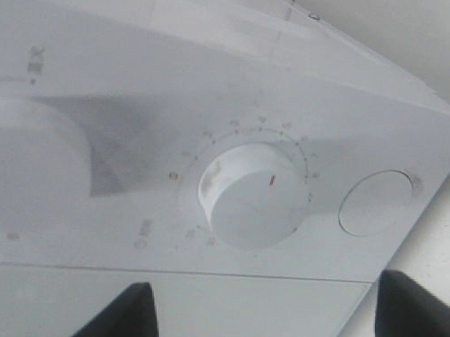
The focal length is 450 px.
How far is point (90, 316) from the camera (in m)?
0.181
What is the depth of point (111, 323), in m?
0.093
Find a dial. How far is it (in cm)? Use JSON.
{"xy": [252, 191], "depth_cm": 14.8}
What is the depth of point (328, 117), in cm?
16.0
